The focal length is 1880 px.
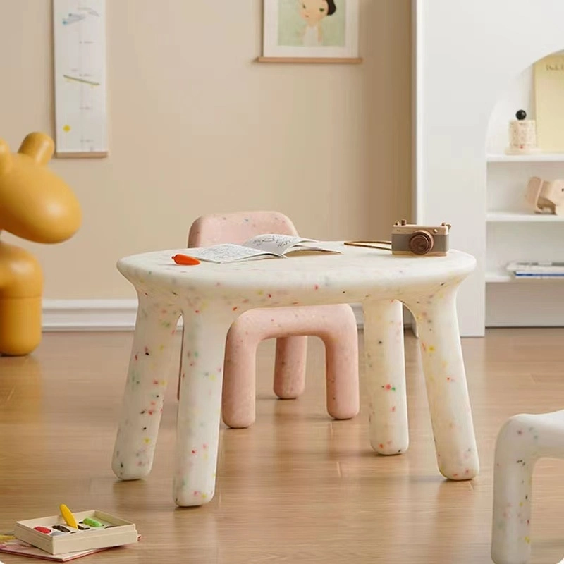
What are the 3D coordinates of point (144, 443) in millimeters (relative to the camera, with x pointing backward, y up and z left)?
(-3759, -323, 274)

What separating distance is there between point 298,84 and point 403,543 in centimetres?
400

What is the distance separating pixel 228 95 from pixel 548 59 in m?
1.18

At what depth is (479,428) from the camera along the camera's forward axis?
444 centimetres

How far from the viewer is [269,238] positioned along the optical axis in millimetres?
3938

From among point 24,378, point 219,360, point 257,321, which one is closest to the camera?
point 219,360

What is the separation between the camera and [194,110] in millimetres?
6998

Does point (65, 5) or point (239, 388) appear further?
point (65, 5)

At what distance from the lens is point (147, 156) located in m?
7.02

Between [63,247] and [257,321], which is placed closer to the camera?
[257,321]

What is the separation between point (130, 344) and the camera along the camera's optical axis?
655cm

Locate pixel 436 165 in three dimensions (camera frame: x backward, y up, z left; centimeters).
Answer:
(-664, 41, -54)

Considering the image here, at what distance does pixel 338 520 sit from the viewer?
3.35m

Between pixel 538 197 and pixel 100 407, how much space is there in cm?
231

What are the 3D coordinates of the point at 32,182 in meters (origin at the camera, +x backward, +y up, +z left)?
(-5.86, 0.31, 0.78)

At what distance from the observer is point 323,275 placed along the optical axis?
3.31m

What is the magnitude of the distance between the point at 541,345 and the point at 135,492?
294cm

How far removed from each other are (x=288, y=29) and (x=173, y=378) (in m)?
1.87

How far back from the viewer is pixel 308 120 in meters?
7.02

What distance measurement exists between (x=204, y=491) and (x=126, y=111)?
3713 millimetres

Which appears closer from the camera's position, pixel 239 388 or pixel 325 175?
pixel 239 388

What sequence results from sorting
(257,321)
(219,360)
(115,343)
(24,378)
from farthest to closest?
(115,343) > (24,378) > (257,321) > (219,360)

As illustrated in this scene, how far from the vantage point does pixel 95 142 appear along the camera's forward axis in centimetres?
697
